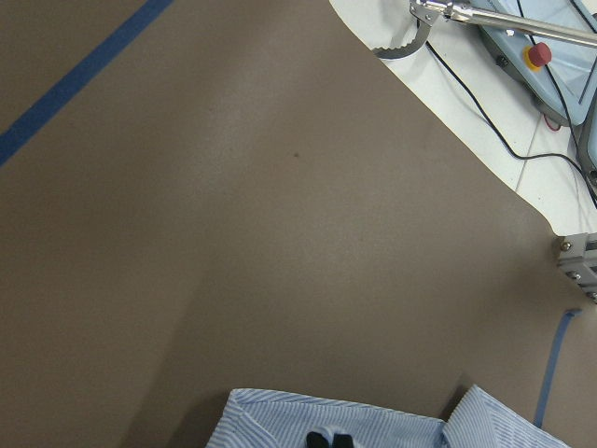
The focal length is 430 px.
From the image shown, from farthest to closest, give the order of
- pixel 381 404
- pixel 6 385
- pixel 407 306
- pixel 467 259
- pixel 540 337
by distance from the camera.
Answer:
pixel 540 337, pixel 467 259, pixel 407 306, pixel 381 404, pixel 6 385

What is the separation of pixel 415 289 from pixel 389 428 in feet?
0.305

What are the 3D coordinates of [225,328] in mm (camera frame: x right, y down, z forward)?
(-40, 56, 237)

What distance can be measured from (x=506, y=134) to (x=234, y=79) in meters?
0.430

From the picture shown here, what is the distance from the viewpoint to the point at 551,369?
361 mm

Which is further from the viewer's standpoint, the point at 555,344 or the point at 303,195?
the point at 555,344

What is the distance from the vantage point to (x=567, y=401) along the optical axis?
0.363 meters

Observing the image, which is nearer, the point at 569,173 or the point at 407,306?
the point at 407,306

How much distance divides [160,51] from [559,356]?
0.386m

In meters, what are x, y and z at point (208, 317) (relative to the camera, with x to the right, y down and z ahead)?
(-0.049, 0.049, 0.234)

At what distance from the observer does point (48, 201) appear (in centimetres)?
20.8

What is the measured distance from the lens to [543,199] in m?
0.577

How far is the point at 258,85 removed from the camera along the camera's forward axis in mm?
277

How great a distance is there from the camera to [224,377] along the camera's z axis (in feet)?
0.761

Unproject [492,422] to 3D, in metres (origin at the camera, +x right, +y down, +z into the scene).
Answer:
(0.135, 0.137, 0.302)

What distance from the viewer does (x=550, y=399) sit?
0.354 metres

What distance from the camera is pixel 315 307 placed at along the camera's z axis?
0.266m

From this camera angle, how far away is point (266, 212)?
26.3 centimetres

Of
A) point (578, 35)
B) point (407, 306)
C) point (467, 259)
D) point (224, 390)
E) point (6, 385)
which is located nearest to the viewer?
point (6, 385)

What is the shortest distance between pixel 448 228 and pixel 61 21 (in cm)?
28.5

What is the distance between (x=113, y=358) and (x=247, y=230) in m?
0.097

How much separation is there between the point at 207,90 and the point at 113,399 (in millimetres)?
175

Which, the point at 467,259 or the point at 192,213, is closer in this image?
the point at 192,213
